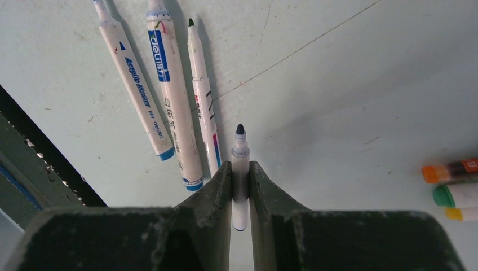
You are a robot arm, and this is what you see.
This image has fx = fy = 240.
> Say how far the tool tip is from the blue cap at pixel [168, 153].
0.057 metres
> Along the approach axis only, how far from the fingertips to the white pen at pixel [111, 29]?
0.056 metres
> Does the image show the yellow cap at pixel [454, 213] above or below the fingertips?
Below
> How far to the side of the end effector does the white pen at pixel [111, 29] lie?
Left by 0.075 metres
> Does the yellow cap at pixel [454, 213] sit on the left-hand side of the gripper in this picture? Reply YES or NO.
NO
